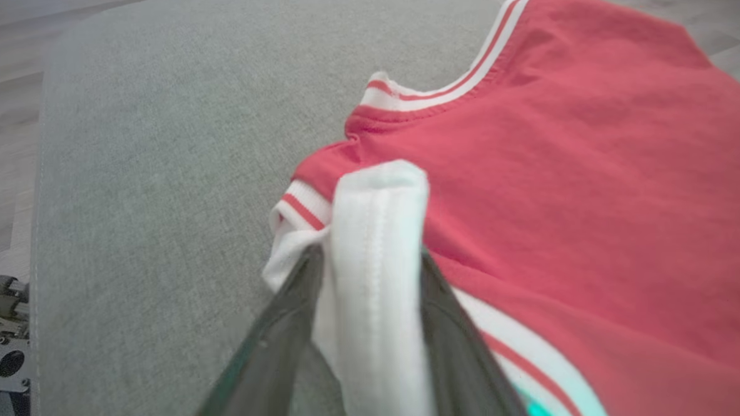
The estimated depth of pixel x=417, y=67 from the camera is 226 mm.
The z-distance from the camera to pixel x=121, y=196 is 156 mm.
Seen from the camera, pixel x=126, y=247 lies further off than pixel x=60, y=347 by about 26 mm.
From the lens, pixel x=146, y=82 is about 215 mm away.
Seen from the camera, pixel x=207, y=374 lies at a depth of 104 mm.
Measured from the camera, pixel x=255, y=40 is 254 mm away.
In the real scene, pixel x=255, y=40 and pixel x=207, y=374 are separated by 248 mm, point to point.
